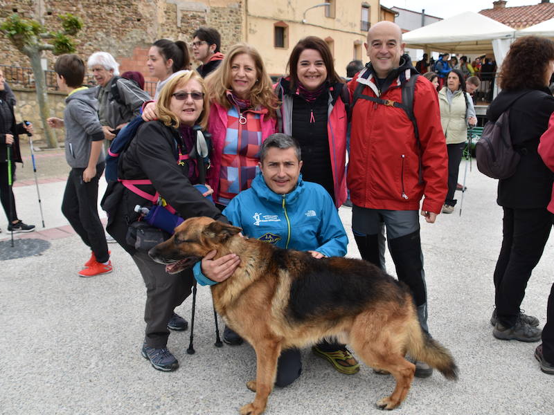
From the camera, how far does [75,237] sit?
5.78 m

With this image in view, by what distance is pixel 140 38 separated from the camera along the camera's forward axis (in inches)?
961

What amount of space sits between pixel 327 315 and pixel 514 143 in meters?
2.00

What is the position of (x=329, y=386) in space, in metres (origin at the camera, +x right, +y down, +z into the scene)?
(0.37, 1.24, 2.82)

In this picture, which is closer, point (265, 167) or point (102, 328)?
point (265, 167)

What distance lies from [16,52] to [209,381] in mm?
22573

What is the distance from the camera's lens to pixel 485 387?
275 cm

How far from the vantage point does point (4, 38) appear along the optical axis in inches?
762

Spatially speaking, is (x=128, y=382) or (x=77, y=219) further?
(x=77, y=219)

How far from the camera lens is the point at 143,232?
2720 millimetres

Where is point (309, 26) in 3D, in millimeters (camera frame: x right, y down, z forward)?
(2793, -15694, 35365)

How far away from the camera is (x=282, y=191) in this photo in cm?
291

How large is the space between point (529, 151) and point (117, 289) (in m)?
4.00

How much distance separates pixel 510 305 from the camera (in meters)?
3.27

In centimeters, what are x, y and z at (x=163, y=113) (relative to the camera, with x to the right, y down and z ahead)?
(-76, -63, 273)

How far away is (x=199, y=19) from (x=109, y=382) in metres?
28.5

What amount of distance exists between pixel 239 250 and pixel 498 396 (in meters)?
1.94

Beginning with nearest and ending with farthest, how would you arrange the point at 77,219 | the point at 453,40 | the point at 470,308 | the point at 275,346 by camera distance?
the point at 275,346
the point at 470,308
the point at 77,219
the point at 453,40

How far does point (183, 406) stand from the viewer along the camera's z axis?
2.61 meters

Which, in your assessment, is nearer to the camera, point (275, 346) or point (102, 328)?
point (275, 346)

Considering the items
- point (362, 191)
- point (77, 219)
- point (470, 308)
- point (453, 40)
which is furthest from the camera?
point (453, 40)

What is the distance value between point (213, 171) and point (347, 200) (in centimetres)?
120

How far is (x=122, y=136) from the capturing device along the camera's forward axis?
9.25 ft
